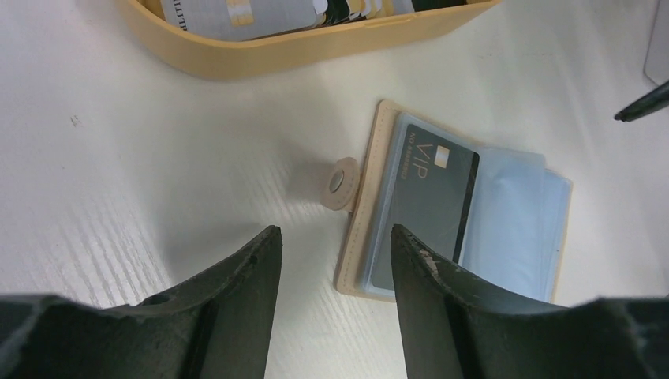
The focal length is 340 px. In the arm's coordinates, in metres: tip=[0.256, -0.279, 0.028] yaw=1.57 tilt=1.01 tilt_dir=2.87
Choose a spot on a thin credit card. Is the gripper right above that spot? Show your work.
Thin credit card: pixel (431, 177)
Spot straight below the gripper: (320, 231)
Gap right in the picture ≈ 0.063 m
Gap up in the picture ≈ 0.028 m
Picture right, in the arm's axes = (cos(yaw), sin(yaw)) = (cos(1.57), sin(1.57)) = (0.001, 1.000)
Picture up, in the arm's axes = (-sin(yaw), cos(yaw)) = (-1.000, 0.001)
Move = gap right × picture right + gap up × picture up = 0.063 × (0.001, 1.000) + 0.028 × (-1.000, 0.001) = (-0.028, 0.063) m
Goal = tip + move = (0.256, -0.279) + (-0.028, 0.063) = (0.228, -0.216) m
Length of the move = √((-0.028)² + 0.063²) = 0.069 m
Lined up (within 0.02 m)? 0.069 ≥ 0.02, so no
